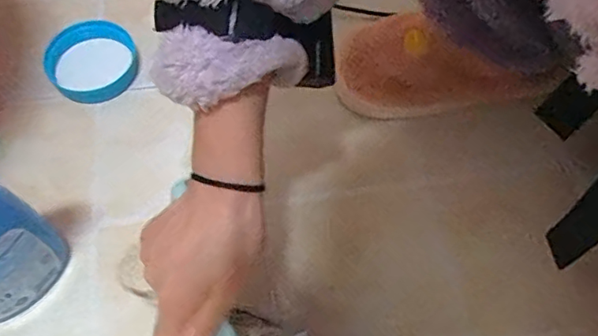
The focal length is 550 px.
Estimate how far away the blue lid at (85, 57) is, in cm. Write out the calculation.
Opposite edges: (42, 62), (139, 62)
Actual size: about 10.5 cm
Apparent size = 139 - 42 = 97 px
Depth = focal length * actual size / apparent size = 550 * 10.5 / 97 = 59.5 cm
